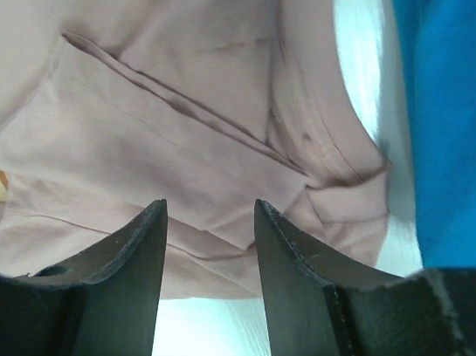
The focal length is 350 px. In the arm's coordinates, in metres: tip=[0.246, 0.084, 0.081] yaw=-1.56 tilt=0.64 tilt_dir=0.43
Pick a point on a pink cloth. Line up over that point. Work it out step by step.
Pink cloth: pixel (203, 101)
Going straight down, the gripper lands at: (241, 159)
Error right in the picture ≈ -0.025 m
Error up in the picture ≈ 0.033 m
Picture right, in the arm's axes = (cos(yaw), sin(yaw)) = (cos(-1.56), sin(-1.56)) = (0.011, -1.000)
Picture up, in the arm's axes = (-sin(yaw), cos(yaw)) = (1.000, 0.011)
Move = error right · picture right + error up · picture up = -0.025 · (0.011, -1.000) + 0.033 · (1.000, 0.011) = (0.033, 0.025) m
New position = tip + move = (0.246, 0.084) + (0.033, 0.025) = (0.279, 0.109) m
Length of the move = √(0.033² + 0.025²) = 0.041 m
Lined up already (within 0.02 m)? 0.041 ≥ 0.02, so no
